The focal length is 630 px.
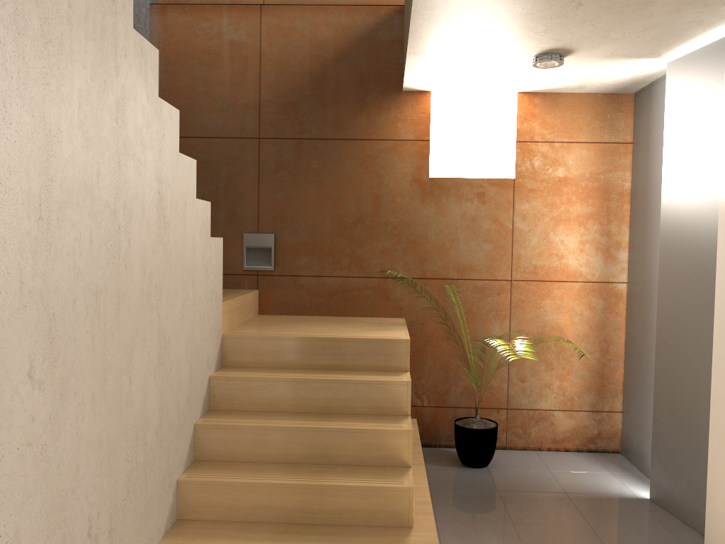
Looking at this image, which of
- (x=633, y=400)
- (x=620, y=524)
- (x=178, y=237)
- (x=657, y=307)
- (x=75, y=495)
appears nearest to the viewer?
(x=75, y=495)

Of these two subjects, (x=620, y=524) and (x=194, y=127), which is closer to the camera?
(x=620, y=524)

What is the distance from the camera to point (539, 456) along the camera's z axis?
4.36m

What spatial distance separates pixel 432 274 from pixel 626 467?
182 centimetres

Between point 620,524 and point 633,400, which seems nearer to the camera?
point 620,524

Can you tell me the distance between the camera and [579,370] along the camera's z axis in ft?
14.6

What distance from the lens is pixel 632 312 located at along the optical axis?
4.29 m

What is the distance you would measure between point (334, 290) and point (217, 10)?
2.14m

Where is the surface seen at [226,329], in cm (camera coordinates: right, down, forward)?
(-78, 33, 360)

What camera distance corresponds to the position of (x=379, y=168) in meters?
4.43

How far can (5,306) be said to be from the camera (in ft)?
4.91

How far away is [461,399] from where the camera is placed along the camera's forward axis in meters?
4.48

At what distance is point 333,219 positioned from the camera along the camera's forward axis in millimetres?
4460

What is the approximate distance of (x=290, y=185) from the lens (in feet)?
14.6

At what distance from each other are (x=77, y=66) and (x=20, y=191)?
479mm

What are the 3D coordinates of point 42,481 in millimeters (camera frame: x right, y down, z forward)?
(-854, 558, 1675)

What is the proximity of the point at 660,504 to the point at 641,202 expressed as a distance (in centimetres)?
189

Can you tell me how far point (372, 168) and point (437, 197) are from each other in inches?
19.6

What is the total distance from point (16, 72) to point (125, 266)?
0.81m

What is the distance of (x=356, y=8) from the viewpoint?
4390 mm

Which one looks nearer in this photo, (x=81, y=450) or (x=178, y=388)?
(x=81, y=450)

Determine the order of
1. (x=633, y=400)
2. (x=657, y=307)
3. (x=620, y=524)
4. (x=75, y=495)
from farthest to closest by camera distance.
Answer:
(x=633, y=400) > (x=657, y=307) > (x=620, y=524) > (x=75, y=495)

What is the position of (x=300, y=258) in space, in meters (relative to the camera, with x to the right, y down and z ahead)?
(-0.44, -0.10, 4.48)
